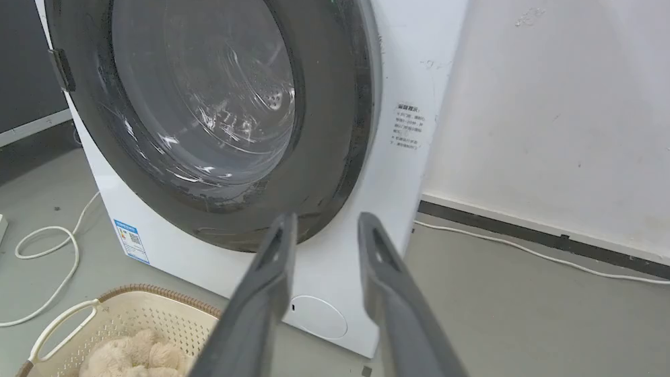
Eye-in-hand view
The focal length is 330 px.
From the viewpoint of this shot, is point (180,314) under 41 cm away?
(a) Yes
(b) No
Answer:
(b)
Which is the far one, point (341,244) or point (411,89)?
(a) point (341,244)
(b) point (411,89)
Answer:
(a)
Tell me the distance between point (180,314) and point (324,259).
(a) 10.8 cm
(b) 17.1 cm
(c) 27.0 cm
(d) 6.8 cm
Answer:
(c)
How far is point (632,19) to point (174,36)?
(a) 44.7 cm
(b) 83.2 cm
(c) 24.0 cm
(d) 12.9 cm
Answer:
(b)
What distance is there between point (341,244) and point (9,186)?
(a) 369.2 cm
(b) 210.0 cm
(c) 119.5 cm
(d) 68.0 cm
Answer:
(c)
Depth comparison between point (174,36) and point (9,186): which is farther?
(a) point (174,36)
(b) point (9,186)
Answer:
(b)
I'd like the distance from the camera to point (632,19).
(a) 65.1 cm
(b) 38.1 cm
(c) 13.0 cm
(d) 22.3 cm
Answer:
(a)
